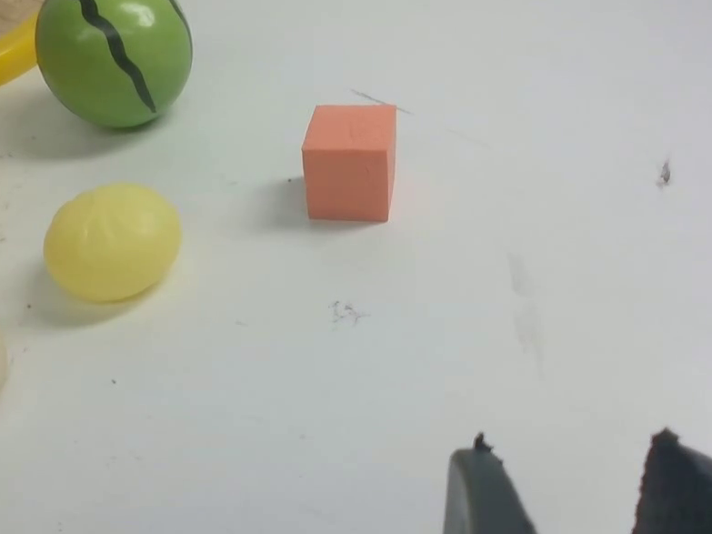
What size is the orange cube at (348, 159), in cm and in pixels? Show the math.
True size ~ 4.6 cm
Endpoints: (346, 220), (350, 106)
Size in the image = sqrt((350 - 346)**2 + (220 - 106)**2) = 114 px
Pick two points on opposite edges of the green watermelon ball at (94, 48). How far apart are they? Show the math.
True size ~ 7.1 cm
Endpoints: (36, 48), (192, 48)
Size in the image = 192 - 36 = 156 px
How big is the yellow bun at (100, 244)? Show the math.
True size ~ 5.3 cm
Endpoints: (45, 256), (180, 229)
Size in the image = sqrt((180 - 45)**2 + (256 - 229)**2) = 138 px
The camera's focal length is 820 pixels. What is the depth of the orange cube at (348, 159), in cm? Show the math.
Distance from the camera = focal length * true size / size in the image = 820 * 4.6 / 114 = 33.1 cm
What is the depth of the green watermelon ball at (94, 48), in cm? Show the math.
Distance from the camera = focal length * true size / size in the image = 820 * 7.1 / 156 = 37.3 cm
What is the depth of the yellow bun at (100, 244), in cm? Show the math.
Distance from the camera = focal length * true size / size in the image = 820 * 5.3 / 138 = 31.5 cm
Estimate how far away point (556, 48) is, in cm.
41.3
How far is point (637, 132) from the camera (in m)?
0.353
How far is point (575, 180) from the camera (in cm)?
33.6
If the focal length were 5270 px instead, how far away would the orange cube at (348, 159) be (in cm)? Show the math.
Distance from the camera = focal length * true size / size in the image = 5270 * 4.6 / 114 = 212.6 cm
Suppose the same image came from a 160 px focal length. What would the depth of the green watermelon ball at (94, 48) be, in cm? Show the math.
Distance from the camera = focal length * true size / size in the image = 160 * 7.1 / 156 = 7.3 cm
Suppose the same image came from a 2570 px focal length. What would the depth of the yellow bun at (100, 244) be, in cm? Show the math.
Distance from the camera = focal length * true size / size in the image = 2570 * 5.3 / 138 = 98.7 cm
